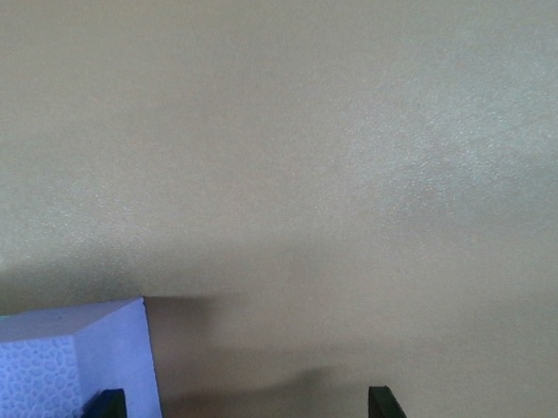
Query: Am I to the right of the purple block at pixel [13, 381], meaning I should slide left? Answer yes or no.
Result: Yes.
